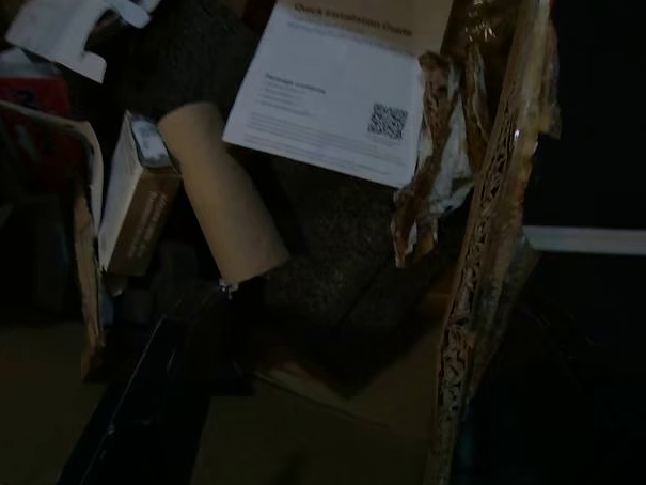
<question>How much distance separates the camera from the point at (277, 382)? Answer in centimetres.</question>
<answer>23.1 centimetres.</answer>
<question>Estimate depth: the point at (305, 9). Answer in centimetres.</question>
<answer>21.5 centimetres.</answer>
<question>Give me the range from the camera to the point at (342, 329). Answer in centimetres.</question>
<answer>22.7 centimetres.</answer>
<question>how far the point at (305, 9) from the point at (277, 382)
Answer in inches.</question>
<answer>7.6 inches.</answer>
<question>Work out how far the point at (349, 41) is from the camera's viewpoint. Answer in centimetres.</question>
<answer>21.1 centimetres.</answer>
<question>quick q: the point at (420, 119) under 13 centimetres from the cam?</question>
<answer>No.</answer>
